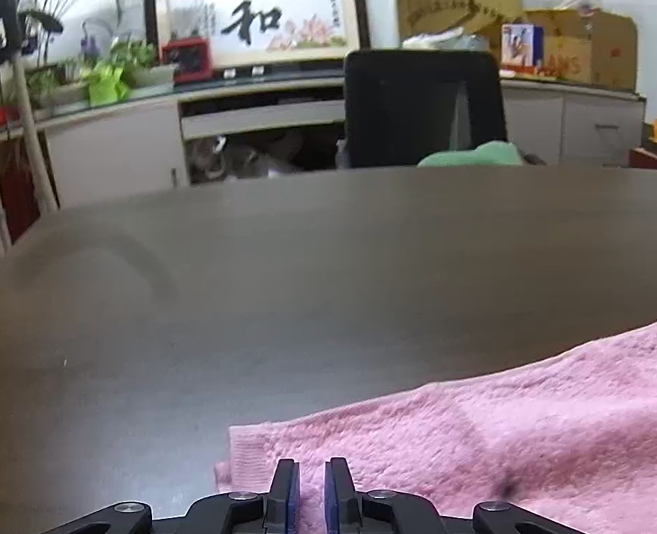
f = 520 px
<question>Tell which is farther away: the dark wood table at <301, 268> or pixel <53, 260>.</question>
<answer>Pixel <53, 260></answer>
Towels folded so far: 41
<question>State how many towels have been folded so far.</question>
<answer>41 towels have been folded so far.</answer>
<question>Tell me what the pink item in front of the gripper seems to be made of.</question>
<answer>Soft terry cloth fabric</answer>
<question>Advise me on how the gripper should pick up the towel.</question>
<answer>Pinch an edge or corner, lift gently</answer>
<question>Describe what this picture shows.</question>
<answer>A pink towel lies on a dark table in front of a two-fingered gripper, with a black chair, cabinets, plants, cardboard boxes and a framed artwork in the background.</answer>
